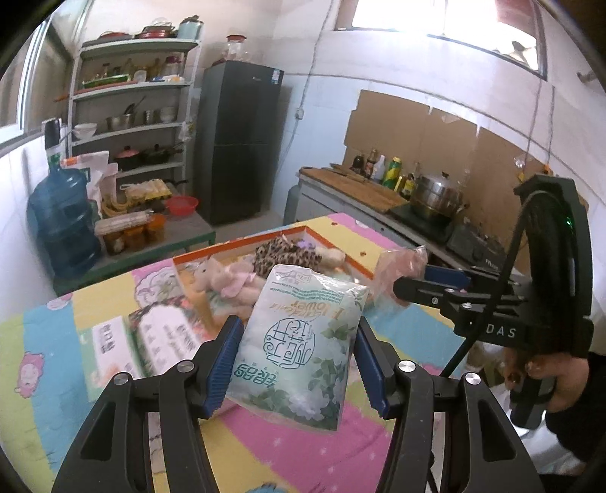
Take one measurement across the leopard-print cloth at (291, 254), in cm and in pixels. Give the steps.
Physical span: about 9.1 cm
Endpoints: (254, 260), (313, 251)
Span in pixels = sqrt((313 - 254)^2 + (260 - 251)^2) = 60 px
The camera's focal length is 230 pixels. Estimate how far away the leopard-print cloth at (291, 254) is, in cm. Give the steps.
Depth = focal length * physical span / span in pixels = 230 * 9.1 / 60 = 34.9 cm
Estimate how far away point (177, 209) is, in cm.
106.7
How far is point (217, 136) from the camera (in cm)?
158.3
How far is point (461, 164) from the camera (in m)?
1.076
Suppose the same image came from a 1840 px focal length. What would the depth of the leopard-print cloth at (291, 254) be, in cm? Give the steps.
Depth = focal length * physical span / span in pixels = 1840 * 9.1 / 60 = 279.1 cm
